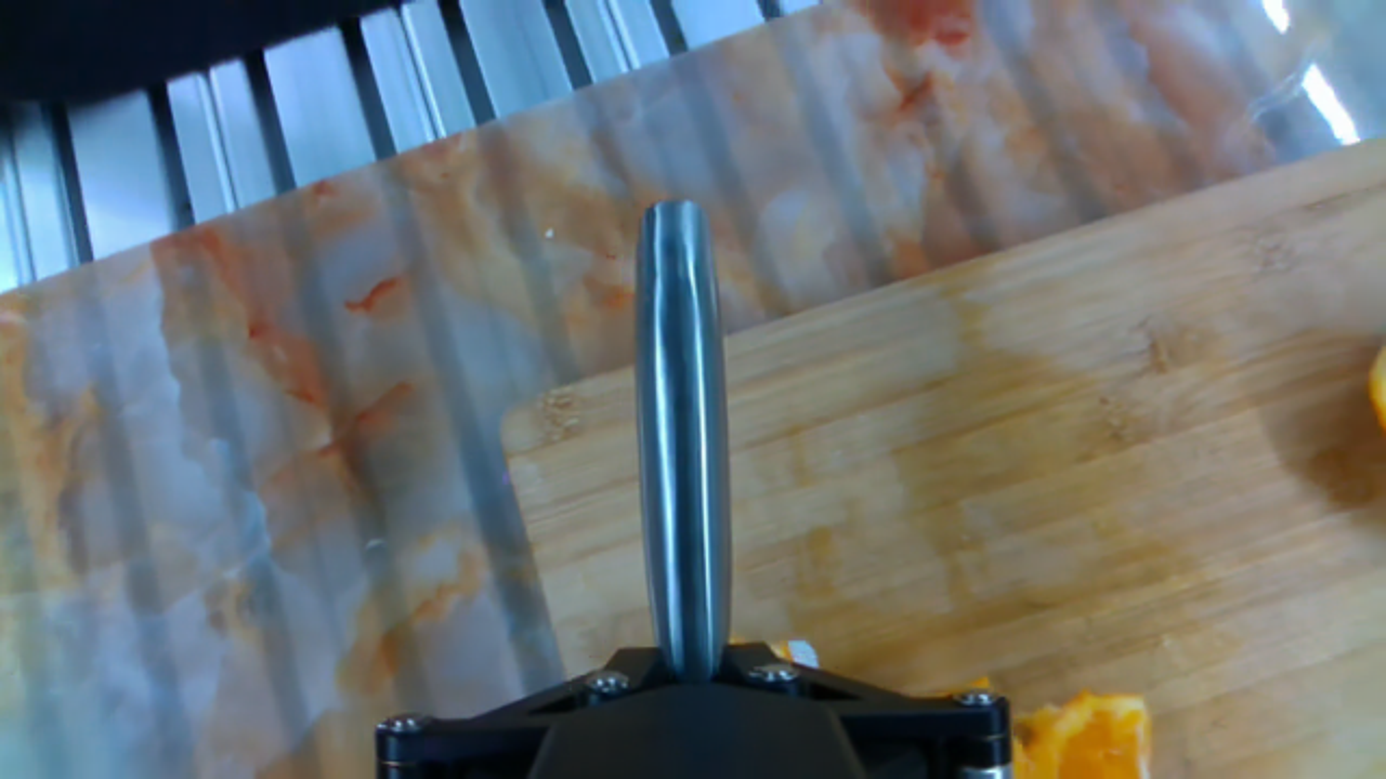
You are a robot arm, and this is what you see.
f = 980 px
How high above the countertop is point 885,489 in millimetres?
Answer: 16
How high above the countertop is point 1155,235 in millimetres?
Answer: 16
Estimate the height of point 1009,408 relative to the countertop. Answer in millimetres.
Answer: 16
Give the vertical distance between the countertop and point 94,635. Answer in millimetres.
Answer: 0
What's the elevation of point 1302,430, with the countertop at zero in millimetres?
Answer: 16
